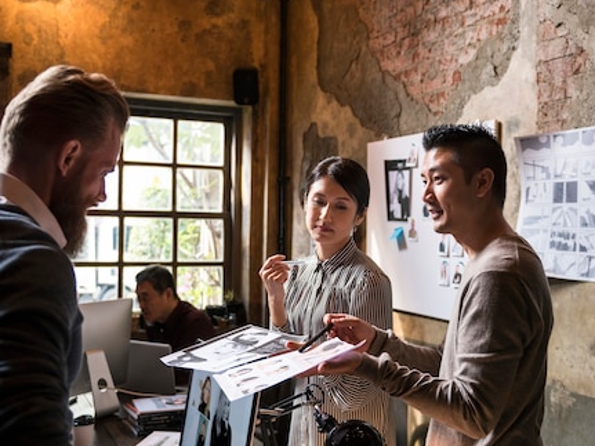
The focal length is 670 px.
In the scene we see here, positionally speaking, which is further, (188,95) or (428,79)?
(188,95)

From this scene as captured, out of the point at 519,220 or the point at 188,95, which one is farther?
the point at 188,95

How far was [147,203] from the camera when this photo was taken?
4.64 m

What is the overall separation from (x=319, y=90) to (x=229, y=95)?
0.75 metres

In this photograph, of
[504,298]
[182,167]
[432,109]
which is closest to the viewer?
[504,298]

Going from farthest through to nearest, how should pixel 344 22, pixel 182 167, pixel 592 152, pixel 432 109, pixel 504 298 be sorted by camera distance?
pixel 182 167
pixel 344 22
pixel 432 109
pixel 592 152
pixel 504 298

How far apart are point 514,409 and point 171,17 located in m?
3.66

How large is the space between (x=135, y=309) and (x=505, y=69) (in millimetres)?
2851

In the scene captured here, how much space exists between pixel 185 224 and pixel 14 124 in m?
3.64

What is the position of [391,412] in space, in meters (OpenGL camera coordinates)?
(0.33, -0.66, -2.35)

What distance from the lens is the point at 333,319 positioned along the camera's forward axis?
179 cm

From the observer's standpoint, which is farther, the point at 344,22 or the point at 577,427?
the point at 344,22

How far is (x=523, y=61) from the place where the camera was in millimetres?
2668

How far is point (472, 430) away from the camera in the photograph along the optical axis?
1494mm

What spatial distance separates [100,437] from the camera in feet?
8.22

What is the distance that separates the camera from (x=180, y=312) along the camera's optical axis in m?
3.62

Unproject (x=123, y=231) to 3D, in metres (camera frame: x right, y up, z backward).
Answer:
(-1.19, -0.06, -4.57)

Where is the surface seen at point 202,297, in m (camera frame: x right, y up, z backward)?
(-0.68, -0.53, -4.77)

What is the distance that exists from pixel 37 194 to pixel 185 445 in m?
0.91

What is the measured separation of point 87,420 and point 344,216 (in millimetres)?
1189

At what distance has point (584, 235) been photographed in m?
2.30

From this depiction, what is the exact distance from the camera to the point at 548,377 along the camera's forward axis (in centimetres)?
245

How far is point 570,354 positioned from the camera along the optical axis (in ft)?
7.80
